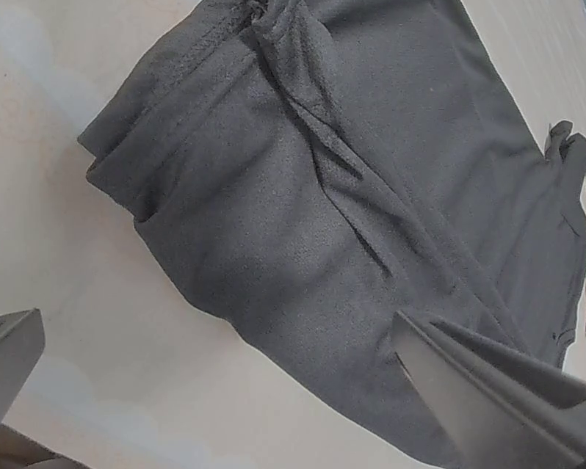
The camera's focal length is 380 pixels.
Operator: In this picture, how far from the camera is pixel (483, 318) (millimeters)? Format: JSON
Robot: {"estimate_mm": 281}
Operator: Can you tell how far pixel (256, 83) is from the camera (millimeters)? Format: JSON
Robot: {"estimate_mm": 151}
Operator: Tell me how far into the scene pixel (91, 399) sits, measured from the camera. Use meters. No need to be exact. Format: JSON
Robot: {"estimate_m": 0.12}
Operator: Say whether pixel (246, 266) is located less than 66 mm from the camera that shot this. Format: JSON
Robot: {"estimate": false}
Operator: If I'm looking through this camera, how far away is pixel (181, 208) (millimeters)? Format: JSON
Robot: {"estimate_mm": 132}
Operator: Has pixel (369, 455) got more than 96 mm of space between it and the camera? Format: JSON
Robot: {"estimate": true}
